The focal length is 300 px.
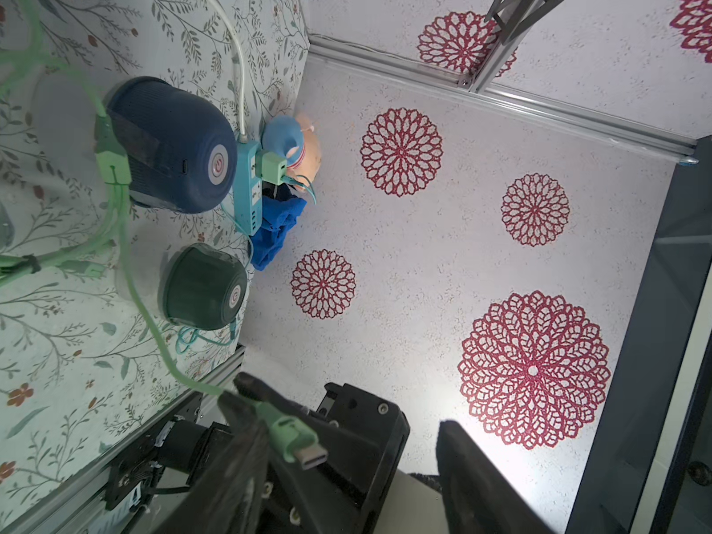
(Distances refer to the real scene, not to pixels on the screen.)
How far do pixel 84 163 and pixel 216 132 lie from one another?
4.74 inches

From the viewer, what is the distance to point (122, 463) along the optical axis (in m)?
0.384

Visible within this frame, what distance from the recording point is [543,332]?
773 millimetres

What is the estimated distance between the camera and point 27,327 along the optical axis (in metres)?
0.236

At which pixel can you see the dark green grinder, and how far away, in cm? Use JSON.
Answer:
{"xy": [202, 286], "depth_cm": 30.3}

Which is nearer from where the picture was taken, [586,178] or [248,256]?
[248,256]

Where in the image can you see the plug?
(304, 451)

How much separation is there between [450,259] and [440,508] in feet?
2.194

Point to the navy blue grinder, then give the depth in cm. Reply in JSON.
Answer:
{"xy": [171, 143], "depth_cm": 19.7}

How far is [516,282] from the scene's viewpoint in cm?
76.7

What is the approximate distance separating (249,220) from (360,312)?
371 mm

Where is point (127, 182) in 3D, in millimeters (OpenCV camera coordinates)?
(-154, -54, 203)

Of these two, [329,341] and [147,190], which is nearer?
[147,190]

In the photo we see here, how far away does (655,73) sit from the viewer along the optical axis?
1.839ft

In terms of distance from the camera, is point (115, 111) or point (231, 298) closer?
point (115, 111)

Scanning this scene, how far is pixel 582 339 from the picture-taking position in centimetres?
77.1

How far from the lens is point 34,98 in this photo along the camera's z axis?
7.88 inches

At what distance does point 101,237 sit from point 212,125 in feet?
0.526

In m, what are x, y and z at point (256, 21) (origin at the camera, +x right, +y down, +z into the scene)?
(-0.143, -0.334, 0.432)

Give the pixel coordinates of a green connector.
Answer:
(113, 157)

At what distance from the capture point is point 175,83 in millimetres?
316
